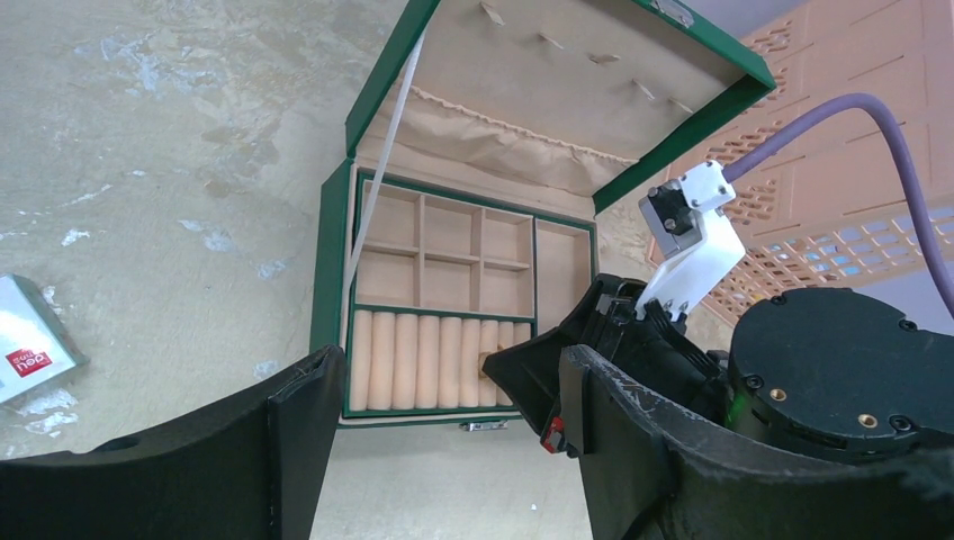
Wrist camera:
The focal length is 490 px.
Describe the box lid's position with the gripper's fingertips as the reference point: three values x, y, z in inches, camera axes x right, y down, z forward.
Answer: [2.5, -5.7, 6.4]
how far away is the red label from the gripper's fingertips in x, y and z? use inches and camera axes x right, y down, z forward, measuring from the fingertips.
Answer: [-8.3, 0.6, 3.3]
